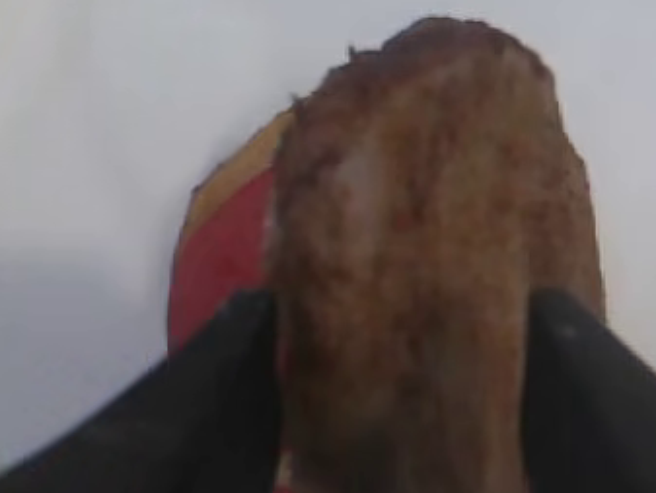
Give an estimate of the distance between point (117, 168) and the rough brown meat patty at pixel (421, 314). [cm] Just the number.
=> 13.5
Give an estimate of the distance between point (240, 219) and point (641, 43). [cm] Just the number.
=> 10.0
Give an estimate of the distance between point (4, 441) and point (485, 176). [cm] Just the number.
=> 15.8
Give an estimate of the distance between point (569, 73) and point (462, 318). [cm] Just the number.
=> 11.0
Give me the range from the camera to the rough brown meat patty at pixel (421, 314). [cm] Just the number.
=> 12.0
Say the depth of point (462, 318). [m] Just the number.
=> 0.124
